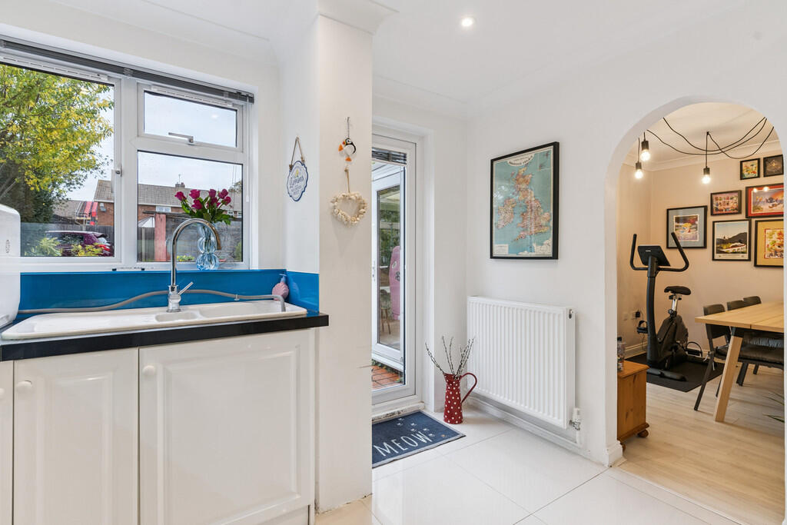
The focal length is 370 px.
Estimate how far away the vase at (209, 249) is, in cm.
195.4
